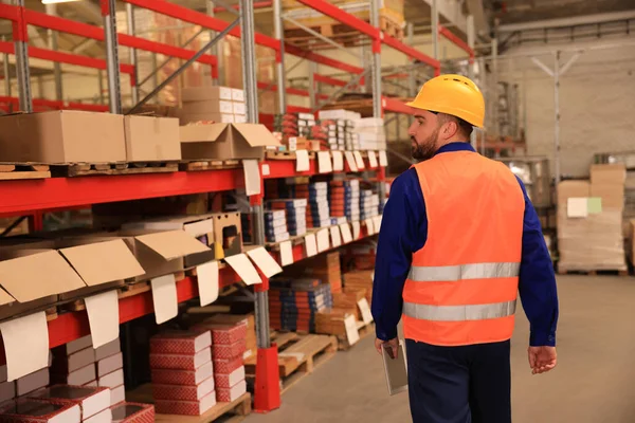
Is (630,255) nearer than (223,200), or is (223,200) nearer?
(223,200)

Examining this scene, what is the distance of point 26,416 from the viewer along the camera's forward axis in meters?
3.17

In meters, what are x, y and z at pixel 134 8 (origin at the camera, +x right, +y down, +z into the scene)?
(-2.85, -3.17, 10.45)

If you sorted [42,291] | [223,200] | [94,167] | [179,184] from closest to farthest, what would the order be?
[42,291] → [94,167] → [179,184] → [223,200]

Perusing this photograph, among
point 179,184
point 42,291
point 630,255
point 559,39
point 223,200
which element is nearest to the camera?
point 42,291

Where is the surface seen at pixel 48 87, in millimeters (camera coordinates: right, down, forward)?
(-6969, -3218, 17312)

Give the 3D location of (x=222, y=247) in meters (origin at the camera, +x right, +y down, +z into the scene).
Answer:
(-0.64, 0.25, 4.52)

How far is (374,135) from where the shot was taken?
738 centimetres

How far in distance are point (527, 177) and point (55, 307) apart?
9.42m

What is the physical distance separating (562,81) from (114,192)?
1487 centimetres

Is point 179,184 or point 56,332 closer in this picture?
point 56,332

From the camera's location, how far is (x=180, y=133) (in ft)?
14.3

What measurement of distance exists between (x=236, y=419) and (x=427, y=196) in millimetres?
2719

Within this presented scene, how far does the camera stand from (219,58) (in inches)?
393

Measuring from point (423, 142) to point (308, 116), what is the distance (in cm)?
340

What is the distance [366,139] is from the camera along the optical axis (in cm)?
723

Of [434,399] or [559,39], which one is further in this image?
[559,39]

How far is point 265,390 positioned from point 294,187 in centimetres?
211

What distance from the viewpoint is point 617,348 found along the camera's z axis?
20.8 ft

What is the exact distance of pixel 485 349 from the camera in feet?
9.38

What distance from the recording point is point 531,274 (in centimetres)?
300

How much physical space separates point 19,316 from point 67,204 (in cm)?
56

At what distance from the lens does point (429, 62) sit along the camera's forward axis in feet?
30.0
